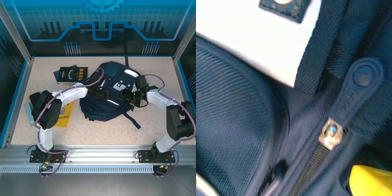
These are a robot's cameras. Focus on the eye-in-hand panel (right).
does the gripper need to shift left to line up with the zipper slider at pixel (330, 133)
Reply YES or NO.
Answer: NO
